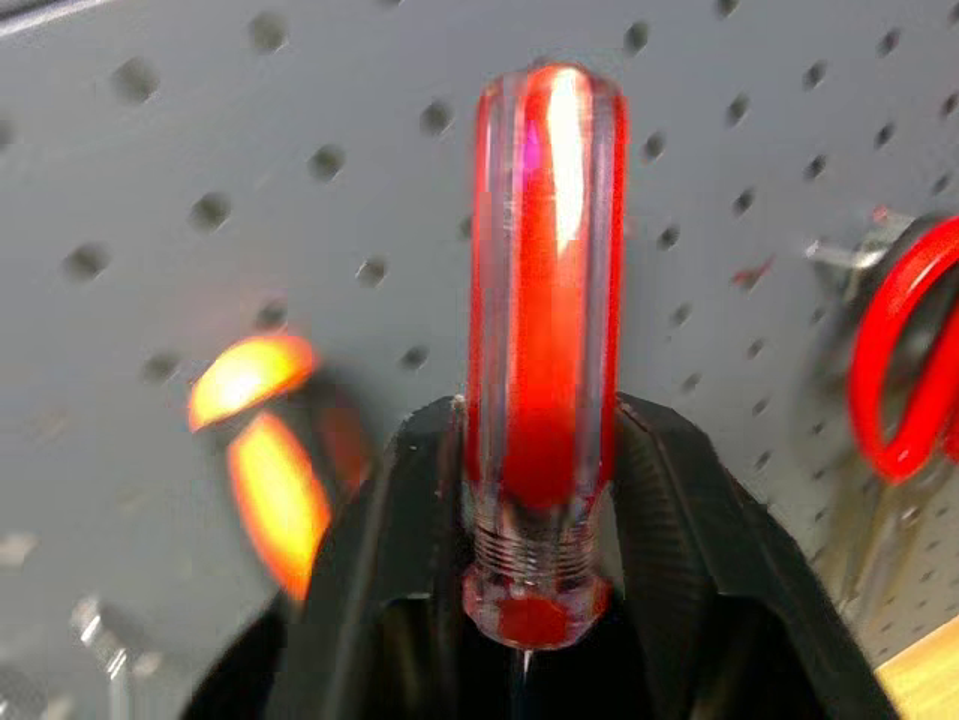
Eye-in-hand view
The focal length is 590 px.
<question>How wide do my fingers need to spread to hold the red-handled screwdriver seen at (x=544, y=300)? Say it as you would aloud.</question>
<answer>two centimetres</answer>
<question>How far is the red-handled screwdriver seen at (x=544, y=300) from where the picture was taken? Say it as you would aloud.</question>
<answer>eight centimetres</answer>
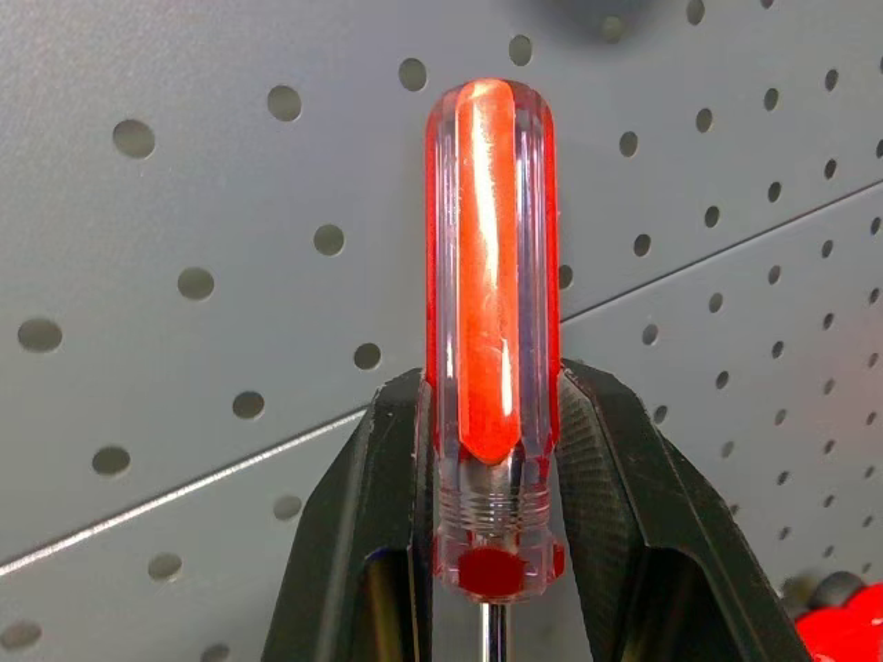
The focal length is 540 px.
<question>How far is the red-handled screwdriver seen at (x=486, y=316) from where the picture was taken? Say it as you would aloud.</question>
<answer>nine centimetres</answer>
